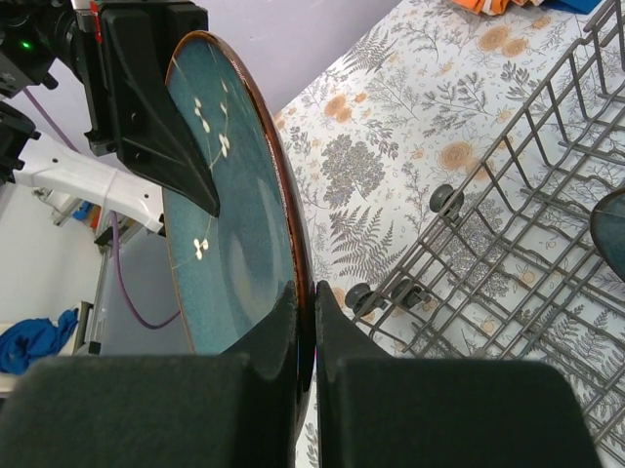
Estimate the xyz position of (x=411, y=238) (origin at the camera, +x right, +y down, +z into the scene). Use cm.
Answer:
(11.8, 0.0, 45.8)

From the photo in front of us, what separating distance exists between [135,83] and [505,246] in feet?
1.116

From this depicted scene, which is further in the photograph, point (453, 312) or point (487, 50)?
point (487, 50)

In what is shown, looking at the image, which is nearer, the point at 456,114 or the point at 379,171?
the point at 456,114

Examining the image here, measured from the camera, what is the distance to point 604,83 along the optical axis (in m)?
0.366

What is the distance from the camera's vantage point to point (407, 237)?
462 mm

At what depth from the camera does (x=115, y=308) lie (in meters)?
0.903

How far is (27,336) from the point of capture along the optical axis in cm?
190.9

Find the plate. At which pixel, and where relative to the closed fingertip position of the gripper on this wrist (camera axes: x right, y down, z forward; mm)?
[229, 244], offset (-50, -15, 85)

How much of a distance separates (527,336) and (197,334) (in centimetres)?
27.1

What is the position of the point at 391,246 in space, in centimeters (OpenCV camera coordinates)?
(9.6, 1.0, 47.2)

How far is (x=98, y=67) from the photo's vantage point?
0.749 feet

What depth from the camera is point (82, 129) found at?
773mm

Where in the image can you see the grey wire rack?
(527, 244)

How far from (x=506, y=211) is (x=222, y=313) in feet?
1.022

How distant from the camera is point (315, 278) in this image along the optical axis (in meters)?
0.530

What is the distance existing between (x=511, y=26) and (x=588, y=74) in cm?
14.3

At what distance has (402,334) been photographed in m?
0.414

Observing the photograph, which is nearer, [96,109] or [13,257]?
[96,109]
